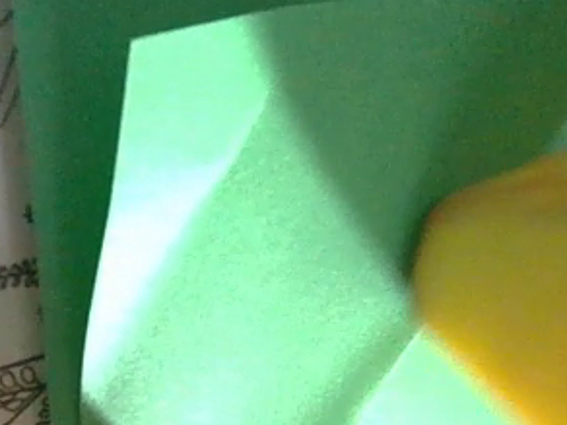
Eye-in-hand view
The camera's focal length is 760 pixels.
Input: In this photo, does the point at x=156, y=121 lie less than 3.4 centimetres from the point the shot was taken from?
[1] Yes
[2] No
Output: [2]
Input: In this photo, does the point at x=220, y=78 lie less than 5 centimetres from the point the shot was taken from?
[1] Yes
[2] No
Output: [2]
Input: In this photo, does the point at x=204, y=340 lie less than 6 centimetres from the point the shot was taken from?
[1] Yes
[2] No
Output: [2]
